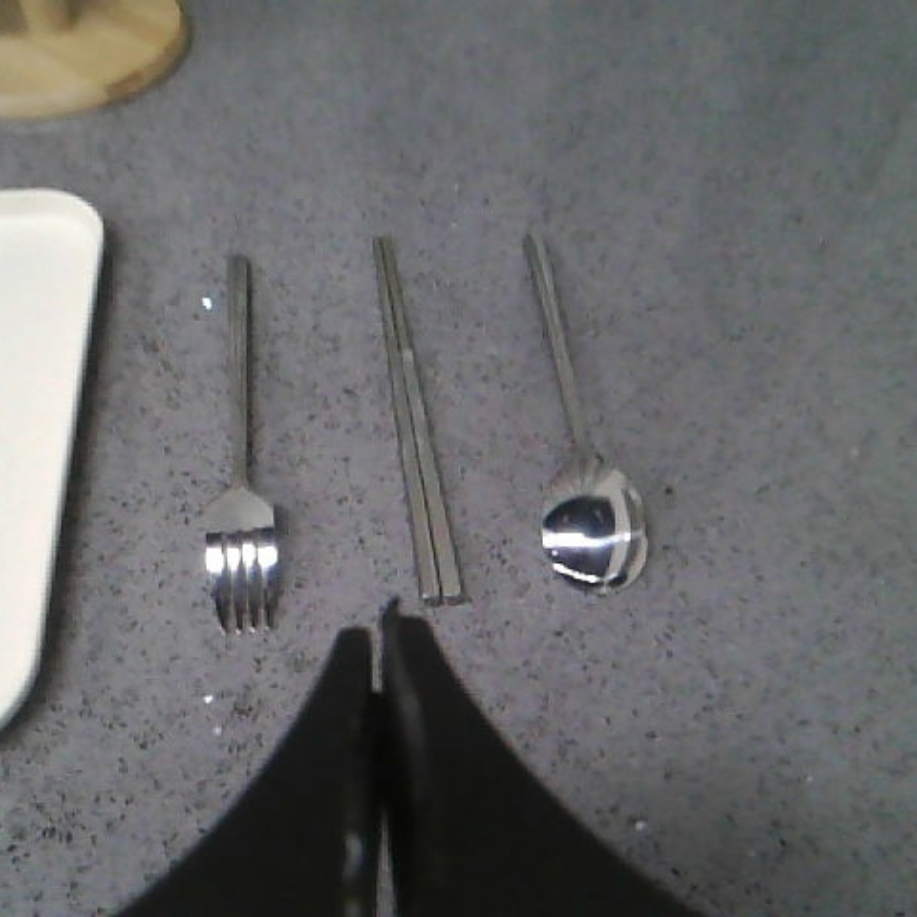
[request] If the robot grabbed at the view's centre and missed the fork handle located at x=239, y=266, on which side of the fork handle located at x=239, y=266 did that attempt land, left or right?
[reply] right
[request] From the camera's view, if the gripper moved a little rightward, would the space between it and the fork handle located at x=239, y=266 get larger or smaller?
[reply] larger
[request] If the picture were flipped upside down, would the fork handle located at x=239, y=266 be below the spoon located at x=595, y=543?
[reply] yes
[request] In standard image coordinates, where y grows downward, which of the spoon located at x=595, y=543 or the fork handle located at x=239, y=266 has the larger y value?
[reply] the spoon
